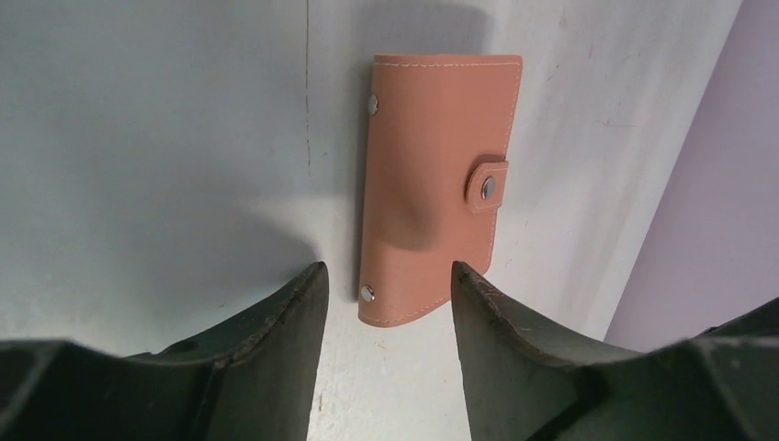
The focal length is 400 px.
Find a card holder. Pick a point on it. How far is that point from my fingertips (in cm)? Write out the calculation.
Where the fingertips would meet: at (387, 269), depth ≈ 14.9 cm
Card holder: at (442, 103), depth ≈ 13.6 cm
Ahead = object depth - fingertip depth = 13.6 - 14.9 = -1.3 cm
Right of the fingertips ≈ 1.9 cm
Down from the fingertips ≈ -5.9 cm
Total distance = √(ahead² + right² + down²) = √((-1.3)² + 1.9² + (-5.9)²) = 6.3 cm
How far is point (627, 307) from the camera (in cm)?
71.1
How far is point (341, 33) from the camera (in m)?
0.123
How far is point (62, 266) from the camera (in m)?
0.092
